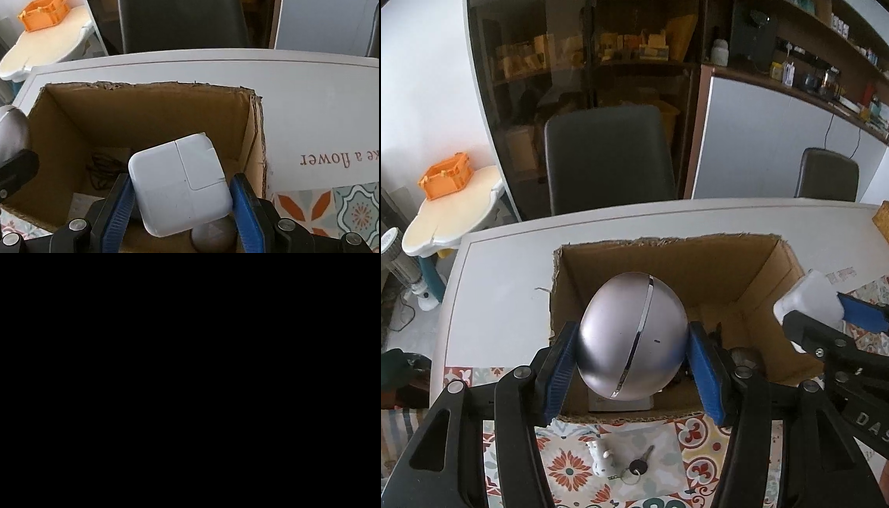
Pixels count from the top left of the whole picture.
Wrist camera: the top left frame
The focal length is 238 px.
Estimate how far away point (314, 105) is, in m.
0.36
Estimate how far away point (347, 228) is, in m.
0.24
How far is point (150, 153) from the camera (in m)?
0.11
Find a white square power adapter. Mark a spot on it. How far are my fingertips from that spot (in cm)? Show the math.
Where the fingertips would meet: pixel (183, 184), depth ≈ 12.9 cm
White square power adapter: pixel (180, 185), depth ≈ 10.5 cm
Ahead = object depth - fingertip depth = 10.5 - 12.9 = -2.4 cm
Right of the fingertips ≈ -0.2 cm
Down from the fingertips ≈ -0.6 cm
Distance = sqrt(ahead^2 + right^2 + down^2) = sqrt((-2.4)^2 + (-0.2)^2 + (-0.6)^2) = 2.5 cm
